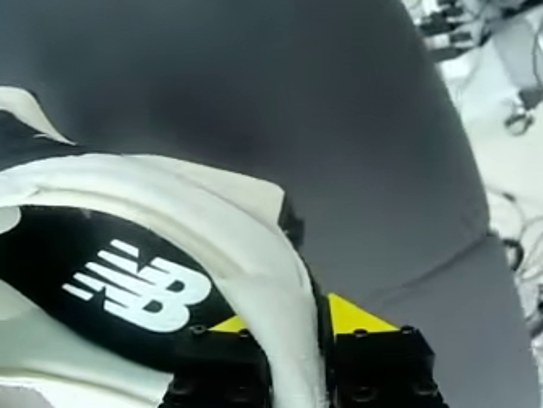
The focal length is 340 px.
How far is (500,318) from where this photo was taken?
37.9 cm

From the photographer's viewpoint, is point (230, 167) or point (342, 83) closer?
point (342, 83)

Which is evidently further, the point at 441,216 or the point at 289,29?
the point at 441,216

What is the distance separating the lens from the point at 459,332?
0.39 m

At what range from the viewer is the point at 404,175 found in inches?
13.44

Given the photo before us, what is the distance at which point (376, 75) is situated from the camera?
31.8 centimetres

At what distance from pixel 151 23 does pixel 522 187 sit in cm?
132.5

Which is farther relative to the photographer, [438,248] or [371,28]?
[438,248]

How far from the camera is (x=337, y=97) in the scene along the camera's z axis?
1.074ft

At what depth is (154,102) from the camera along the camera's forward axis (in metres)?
0.34

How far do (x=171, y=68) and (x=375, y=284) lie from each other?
0.33 meters

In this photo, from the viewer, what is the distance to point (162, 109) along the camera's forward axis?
0.34m

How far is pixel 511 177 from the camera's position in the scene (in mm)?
1051

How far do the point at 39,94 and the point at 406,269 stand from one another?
50.0cm

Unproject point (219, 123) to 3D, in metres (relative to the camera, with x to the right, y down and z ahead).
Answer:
(-0.054, -0.081, 0.342)

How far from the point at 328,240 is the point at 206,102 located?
0.19 meters

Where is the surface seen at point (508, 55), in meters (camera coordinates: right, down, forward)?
(0.740, -0.453, 0.812)

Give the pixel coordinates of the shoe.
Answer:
(29, 208)
